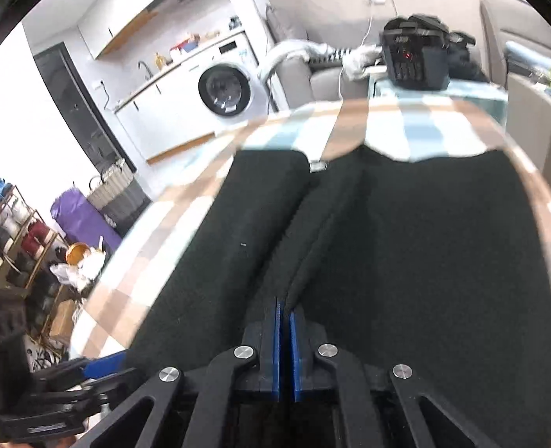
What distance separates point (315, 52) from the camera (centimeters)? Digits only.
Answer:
140.6
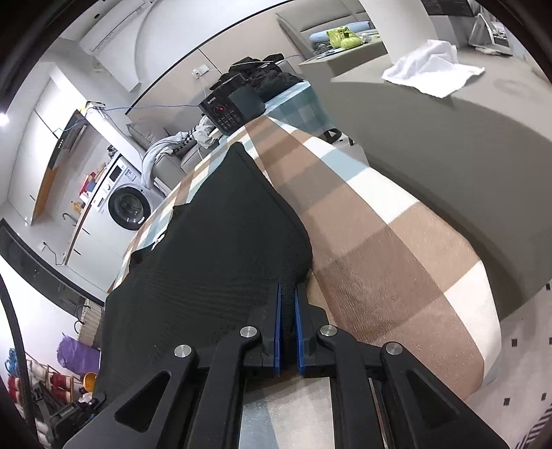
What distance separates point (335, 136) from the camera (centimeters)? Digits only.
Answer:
110.1
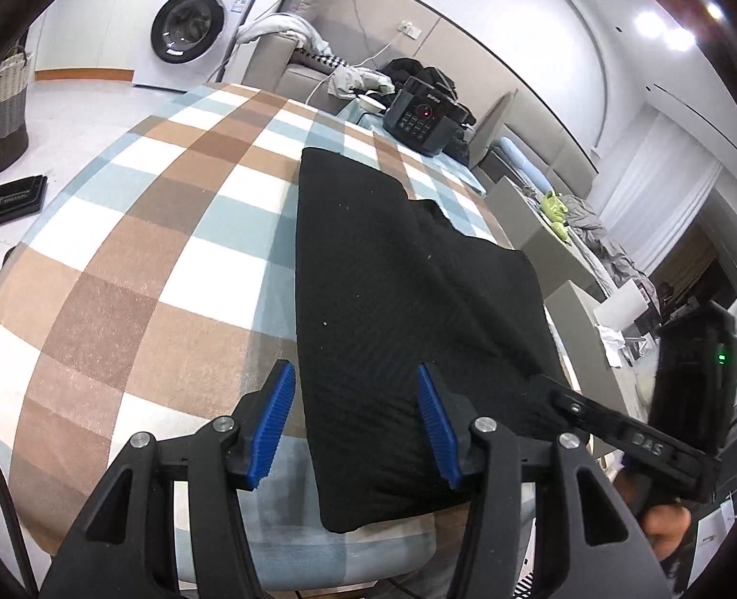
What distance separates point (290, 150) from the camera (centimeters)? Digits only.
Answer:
36.3
